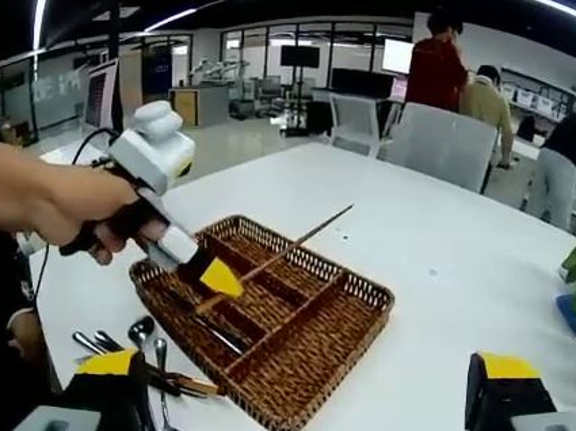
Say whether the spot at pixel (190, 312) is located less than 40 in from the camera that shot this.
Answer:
yep
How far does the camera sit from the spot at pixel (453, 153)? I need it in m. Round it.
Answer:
about 0.98 m
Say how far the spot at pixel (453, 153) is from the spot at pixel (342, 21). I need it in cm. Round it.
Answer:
about 558 cm
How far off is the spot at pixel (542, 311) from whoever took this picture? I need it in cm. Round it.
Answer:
about 39 cm
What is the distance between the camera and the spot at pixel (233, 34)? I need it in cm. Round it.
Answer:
about 604 cm
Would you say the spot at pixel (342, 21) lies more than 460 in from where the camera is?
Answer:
nope
